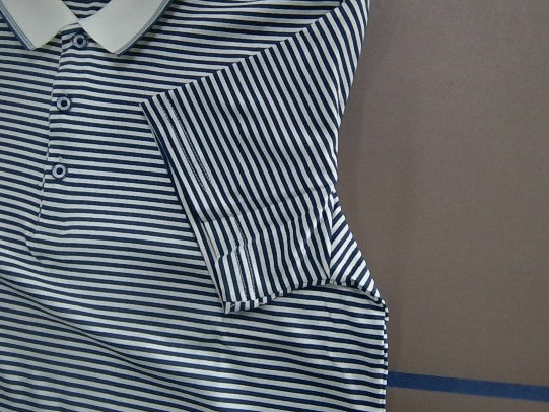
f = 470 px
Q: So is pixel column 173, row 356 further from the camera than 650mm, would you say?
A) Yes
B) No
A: B) No
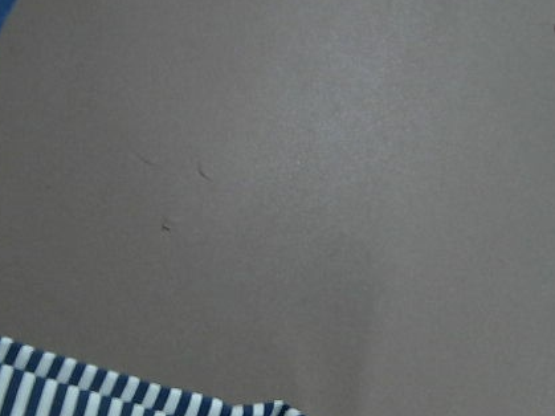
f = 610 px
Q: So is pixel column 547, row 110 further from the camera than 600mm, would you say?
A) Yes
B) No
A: B) No
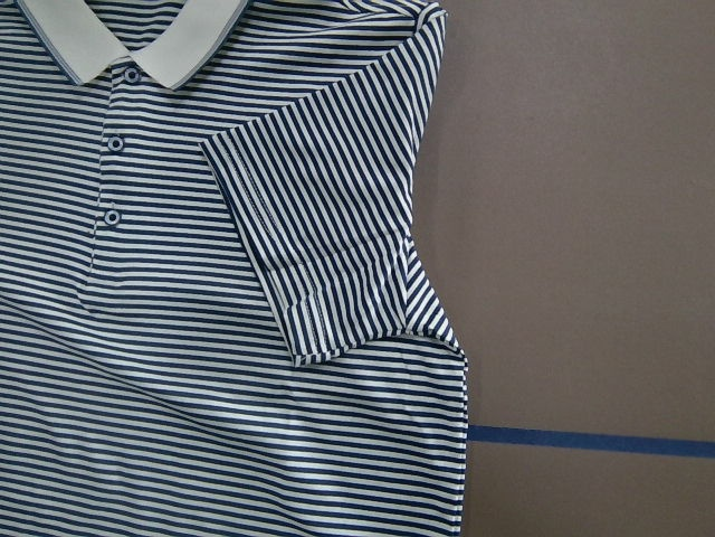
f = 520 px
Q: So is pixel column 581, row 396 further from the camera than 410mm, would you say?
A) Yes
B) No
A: B) No
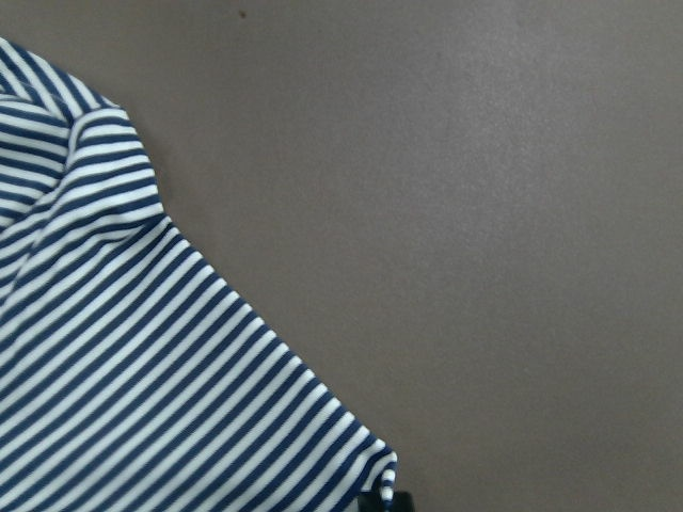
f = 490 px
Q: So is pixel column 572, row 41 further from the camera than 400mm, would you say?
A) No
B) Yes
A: A) No
